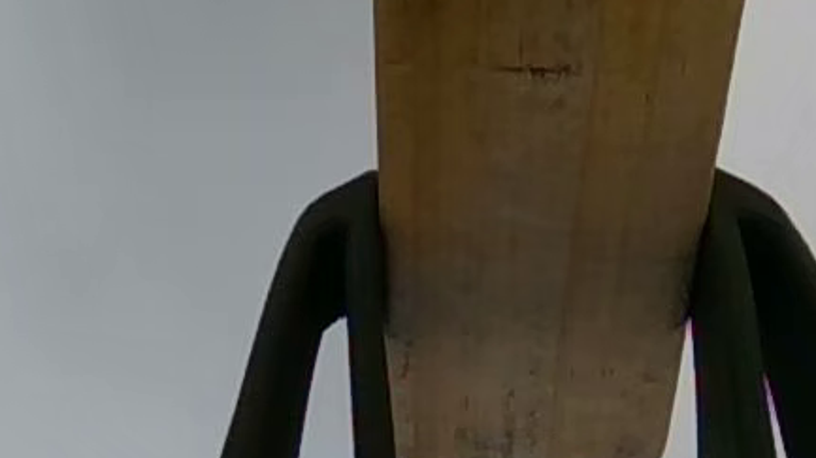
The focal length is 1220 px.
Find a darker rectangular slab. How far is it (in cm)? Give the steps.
Location: (551, 149)
Endpoints: (377, 164), (715, 164)
Apparent span = 715 - 377 = 338 px
True span ≈ 2.8 cm
Distance from the camera = focal length * true span / apparent span = 1220 * 2.8 / 338 = 10.1 cm
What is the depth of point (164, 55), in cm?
29.8
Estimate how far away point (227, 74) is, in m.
0.301
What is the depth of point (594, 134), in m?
0.101
